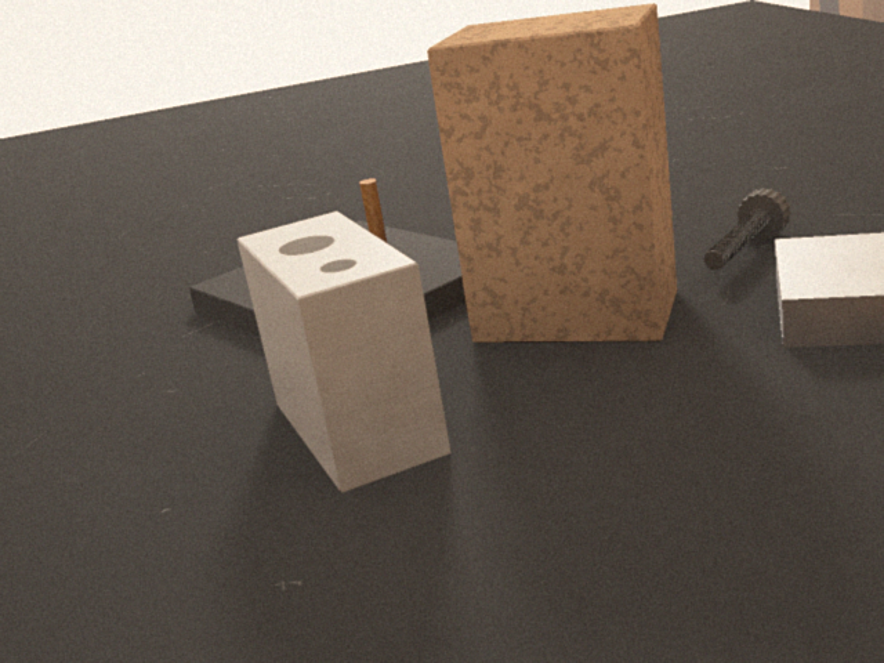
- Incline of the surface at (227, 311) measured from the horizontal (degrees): 90°
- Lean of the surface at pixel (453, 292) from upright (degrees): 0°
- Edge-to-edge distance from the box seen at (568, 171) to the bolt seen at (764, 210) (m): 0.011 metres
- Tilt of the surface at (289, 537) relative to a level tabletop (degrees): 0°
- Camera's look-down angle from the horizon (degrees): 23°
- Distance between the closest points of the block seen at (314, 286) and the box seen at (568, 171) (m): 0.038 metres
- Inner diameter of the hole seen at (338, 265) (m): 0.010 metres
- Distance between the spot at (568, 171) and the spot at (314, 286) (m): 0.101 metres
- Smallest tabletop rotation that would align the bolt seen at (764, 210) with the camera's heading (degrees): 39°
